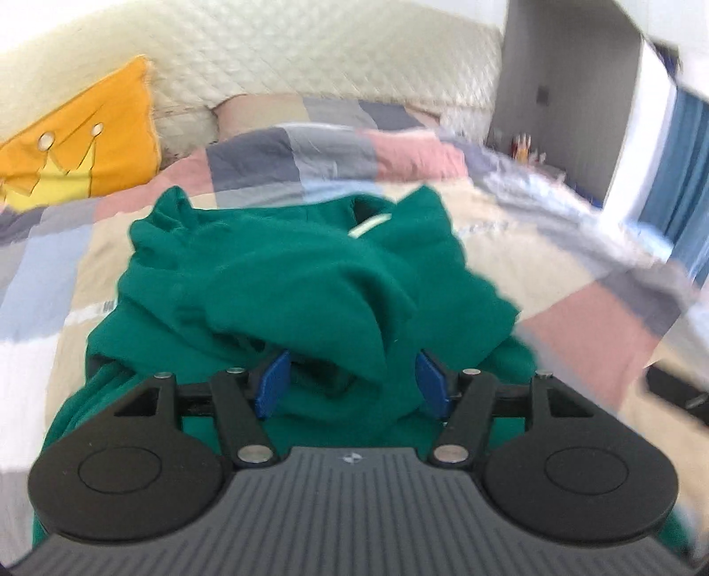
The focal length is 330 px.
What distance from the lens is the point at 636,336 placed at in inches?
14.97

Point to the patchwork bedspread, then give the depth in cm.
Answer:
(590, 319), 41.3 cm

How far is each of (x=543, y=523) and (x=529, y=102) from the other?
164.2cm

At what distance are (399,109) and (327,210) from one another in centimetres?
66.8

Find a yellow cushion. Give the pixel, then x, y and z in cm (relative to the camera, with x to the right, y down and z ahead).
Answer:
(84,151), at (-62.5, -29.8, 53.8)

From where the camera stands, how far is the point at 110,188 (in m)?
0.57

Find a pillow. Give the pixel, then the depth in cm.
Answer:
[310,111], 77.9 cm

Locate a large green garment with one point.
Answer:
[301,284]

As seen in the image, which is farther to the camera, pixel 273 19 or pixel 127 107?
pixel 273 19

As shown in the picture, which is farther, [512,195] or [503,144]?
[503,144]

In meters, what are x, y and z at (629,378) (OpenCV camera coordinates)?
(0.364, 0.131, 0.312)

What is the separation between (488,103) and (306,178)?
933mm

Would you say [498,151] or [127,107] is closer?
[127,107]

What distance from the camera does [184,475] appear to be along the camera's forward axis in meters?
0.05

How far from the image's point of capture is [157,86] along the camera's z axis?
665mm

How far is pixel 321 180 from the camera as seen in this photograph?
634 millimetres

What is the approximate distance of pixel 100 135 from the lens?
55.3 centimetres

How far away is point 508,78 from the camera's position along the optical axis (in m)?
1.09

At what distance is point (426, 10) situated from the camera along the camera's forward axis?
823 mm

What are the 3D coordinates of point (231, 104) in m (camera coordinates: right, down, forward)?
(-0.322, -0.460, 0.747)

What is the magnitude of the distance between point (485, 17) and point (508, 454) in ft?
4.83
